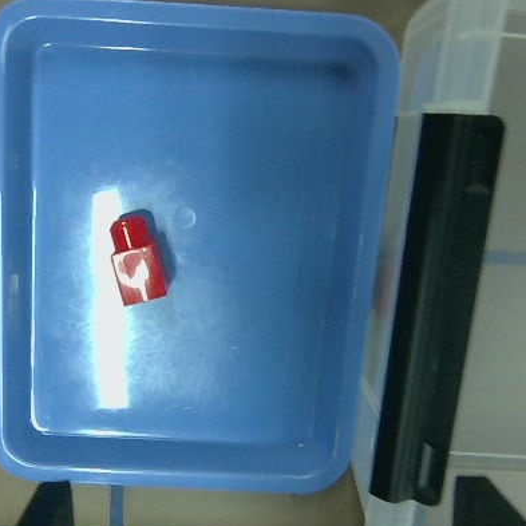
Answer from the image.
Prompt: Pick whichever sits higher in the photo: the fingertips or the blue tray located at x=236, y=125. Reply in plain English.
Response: The blue tray located at x=236, y=125 is higher in the photo.

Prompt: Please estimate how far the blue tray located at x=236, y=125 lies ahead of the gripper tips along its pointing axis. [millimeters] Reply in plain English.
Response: I'd say 280 mm.

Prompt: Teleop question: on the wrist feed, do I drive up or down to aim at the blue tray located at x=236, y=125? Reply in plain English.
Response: Up, as the camera sees it.

